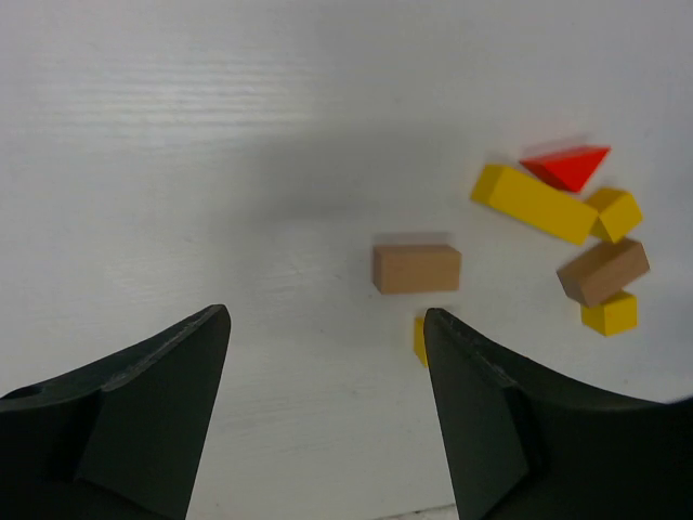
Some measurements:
Input: Taking the small yellow block at [504, 189] as the fixed target, in which direction, right or left, must the yellow wooden cube at [617, 206] travel within the frame?
Output: Left.
Input: In the robot's view, is the small yellow block at [504, 189] wider than 4 centimeters?
Output: No.
